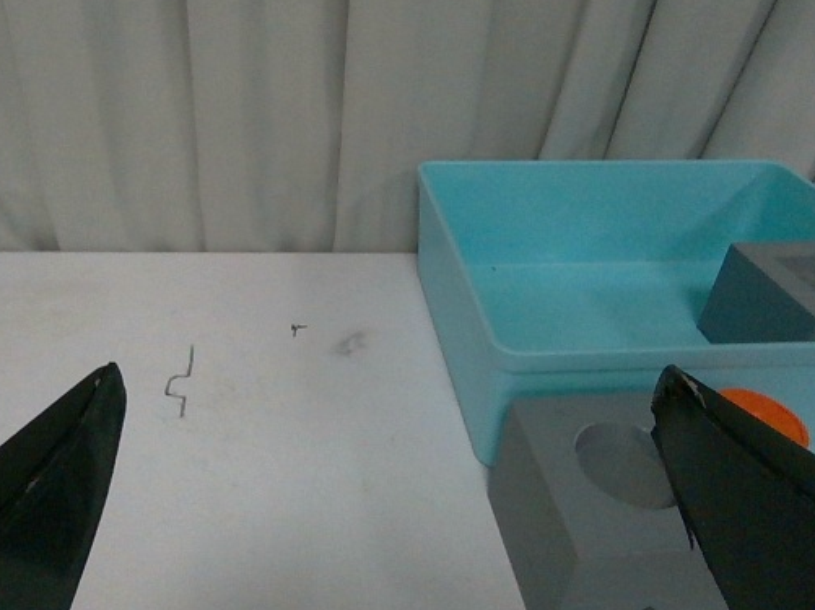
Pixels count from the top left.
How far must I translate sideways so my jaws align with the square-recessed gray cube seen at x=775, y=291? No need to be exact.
right by 30 cm
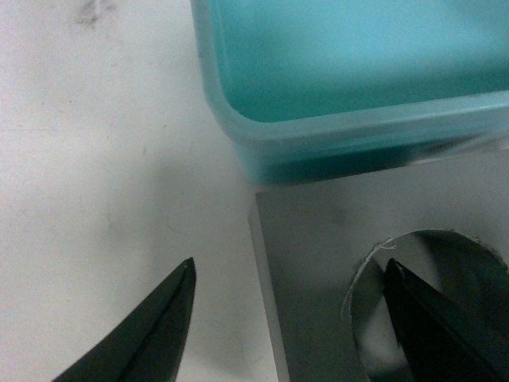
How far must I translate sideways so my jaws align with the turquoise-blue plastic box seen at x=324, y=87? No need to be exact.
right by 3 cm
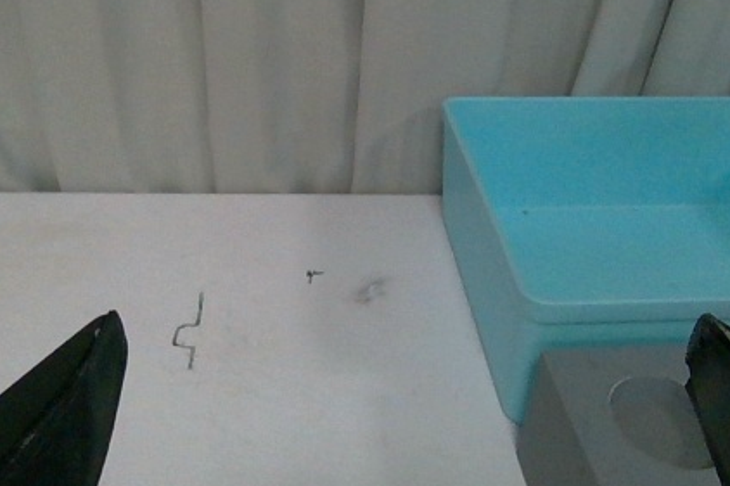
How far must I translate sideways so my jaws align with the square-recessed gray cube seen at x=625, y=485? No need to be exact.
right by 11 cm
